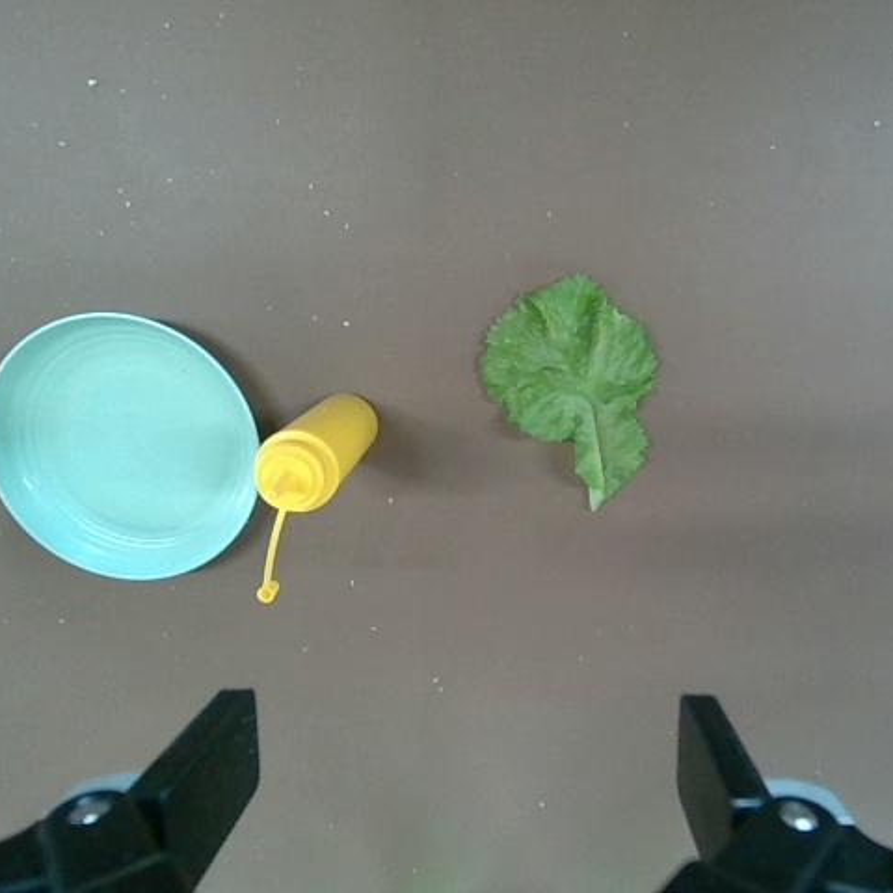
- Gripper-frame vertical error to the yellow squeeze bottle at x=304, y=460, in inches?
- Move 1.1 inches up.
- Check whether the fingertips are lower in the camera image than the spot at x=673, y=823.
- No.
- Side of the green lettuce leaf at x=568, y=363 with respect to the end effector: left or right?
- Right, I think.
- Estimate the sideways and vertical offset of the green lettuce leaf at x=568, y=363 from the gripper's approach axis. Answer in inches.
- Move 1.9 inches to the right and 3.1 inches up.
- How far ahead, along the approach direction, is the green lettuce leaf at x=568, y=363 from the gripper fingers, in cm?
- Approximately 36.8 centimetres.
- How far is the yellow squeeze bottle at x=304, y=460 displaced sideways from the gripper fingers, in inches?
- Something like 4.1 inches to the left.
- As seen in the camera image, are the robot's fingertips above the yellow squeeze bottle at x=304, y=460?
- No.
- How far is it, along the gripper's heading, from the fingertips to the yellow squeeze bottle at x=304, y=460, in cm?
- Around 23.0 centimetres to go.
